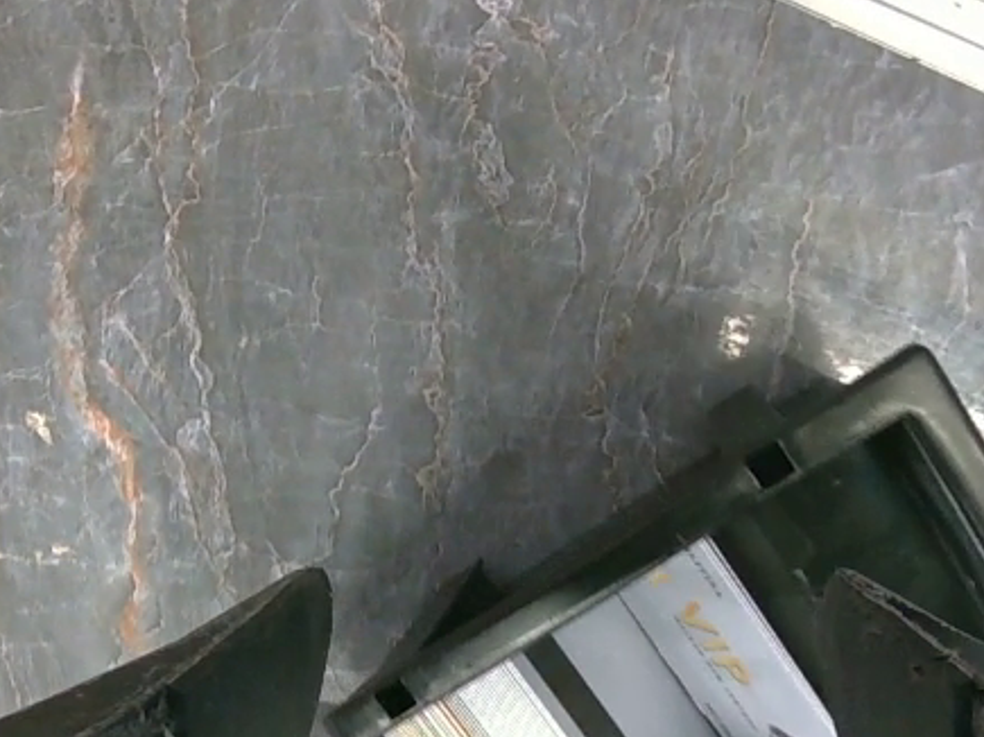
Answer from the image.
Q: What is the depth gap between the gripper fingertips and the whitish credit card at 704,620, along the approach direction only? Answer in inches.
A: 1.3 in
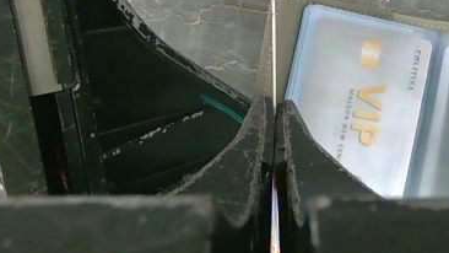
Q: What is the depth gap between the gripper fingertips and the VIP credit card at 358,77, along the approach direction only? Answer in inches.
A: 1.8 in
